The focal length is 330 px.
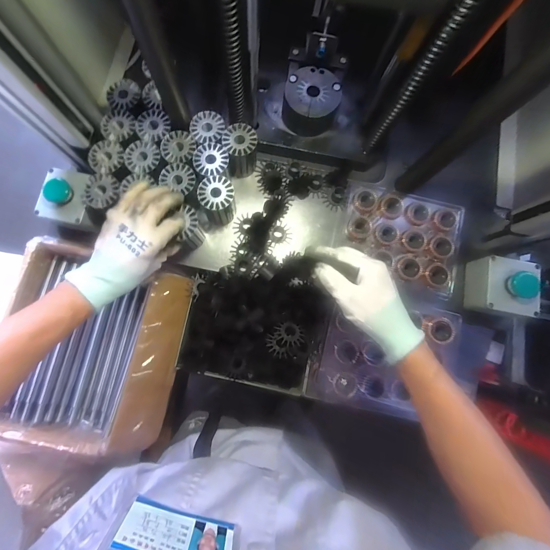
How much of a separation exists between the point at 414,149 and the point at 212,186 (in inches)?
14.17

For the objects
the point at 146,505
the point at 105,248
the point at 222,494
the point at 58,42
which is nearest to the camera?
the point at 146,505

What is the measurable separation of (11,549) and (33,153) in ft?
7.18

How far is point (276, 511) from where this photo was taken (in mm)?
329

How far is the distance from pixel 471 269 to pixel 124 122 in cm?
59.4

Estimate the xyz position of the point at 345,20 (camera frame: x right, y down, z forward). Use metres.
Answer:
(0.114, -0.418, 0.508)

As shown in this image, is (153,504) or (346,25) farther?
(346,25)

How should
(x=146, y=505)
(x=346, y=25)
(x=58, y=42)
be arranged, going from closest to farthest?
(x=146, y=505) < (x=58, y=42) < (x=346, y=25)

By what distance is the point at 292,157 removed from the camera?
550 mm

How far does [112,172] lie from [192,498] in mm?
424

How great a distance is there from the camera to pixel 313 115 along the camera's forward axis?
48.2 cm

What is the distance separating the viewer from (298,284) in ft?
1.73

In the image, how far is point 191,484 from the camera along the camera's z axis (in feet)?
1.10

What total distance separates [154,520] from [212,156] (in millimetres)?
429

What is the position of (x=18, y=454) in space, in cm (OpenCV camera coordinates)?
(-37.6, 25.9, 47.9)

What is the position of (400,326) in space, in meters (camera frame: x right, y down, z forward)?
(0.136, 0.054, 0.373)

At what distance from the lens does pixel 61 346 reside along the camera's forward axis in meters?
0.52

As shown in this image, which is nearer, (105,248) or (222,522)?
(222,522)

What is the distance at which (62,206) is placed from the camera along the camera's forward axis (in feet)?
1.55

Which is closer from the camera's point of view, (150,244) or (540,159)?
(150,244)

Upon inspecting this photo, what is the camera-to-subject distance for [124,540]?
250 mm

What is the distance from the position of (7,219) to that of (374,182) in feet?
7.44

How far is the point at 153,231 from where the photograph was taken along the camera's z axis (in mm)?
399
